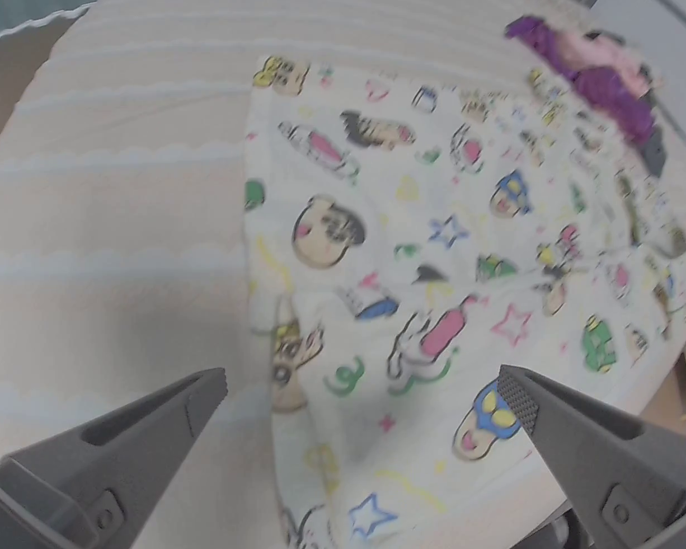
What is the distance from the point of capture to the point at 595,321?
18.4 cm

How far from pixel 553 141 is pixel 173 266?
0.413m

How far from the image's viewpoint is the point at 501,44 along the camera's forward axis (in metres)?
0.378

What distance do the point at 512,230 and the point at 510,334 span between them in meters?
0.094

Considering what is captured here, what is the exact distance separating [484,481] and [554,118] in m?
0.428

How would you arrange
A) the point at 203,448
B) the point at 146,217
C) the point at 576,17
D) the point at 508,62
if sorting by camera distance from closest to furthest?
the point at 203,448 < the point at 146,217 < the point at 508,62 < the point at 576,17

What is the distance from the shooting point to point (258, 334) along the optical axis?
147mm

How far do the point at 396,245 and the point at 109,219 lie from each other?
17.8cm

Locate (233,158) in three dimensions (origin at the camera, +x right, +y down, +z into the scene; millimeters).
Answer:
(-75, -76, 180)

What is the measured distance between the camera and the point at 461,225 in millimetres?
196

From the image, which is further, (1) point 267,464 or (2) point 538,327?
(2) point 538,327

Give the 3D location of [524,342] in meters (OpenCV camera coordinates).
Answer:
(0.107, 0.044, 0.155)

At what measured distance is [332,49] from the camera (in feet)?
0.817

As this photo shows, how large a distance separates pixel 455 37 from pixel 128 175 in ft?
1.532

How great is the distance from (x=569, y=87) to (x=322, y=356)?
671mm

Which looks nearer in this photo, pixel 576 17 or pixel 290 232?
pixel 290 232

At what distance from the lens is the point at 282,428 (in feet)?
0.435

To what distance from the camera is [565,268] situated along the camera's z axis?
0.627 ft

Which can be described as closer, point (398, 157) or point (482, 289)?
point (482, 289)

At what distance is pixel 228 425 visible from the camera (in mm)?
128

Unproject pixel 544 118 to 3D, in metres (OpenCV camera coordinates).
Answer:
(0.270, -0.200, 0.298)

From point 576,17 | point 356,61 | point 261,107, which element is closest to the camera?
point 261,107

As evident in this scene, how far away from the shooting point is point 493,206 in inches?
8.29
